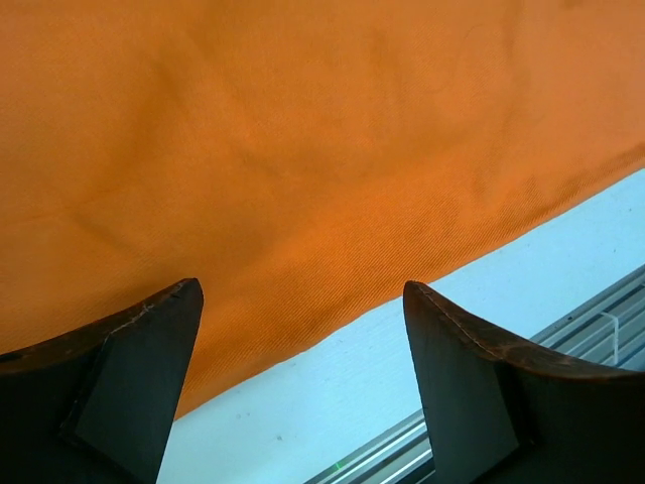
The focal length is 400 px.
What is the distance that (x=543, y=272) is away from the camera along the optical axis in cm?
31.5

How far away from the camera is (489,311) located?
29.8 cm

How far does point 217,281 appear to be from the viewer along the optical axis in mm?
179

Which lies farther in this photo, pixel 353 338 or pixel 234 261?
pixel 353 338

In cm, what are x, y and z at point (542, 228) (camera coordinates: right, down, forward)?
(17.4, -1.3, 29.9)

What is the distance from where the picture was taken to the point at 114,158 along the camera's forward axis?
143mm

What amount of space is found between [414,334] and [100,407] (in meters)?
0.10

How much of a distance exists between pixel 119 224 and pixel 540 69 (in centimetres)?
23.8

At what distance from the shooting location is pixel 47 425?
0.07 metres

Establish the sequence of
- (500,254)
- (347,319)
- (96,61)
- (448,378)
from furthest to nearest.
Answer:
(500,254)
(347,319)
(96,61)
(448,378)

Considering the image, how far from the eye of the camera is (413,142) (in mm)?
200

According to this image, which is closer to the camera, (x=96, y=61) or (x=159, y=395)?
(x=159, y=395)

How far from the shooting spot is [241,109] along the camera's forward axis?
5.87 inches

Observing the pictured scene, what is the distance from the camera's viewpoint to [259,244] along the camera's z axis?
185 mm

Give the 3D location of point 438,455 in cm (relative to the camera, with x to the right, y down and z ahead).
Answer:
(3.4, 5.8, 10.8)

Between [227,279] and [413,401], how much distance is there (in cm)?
18.3

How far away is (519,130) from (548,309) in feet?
0.57
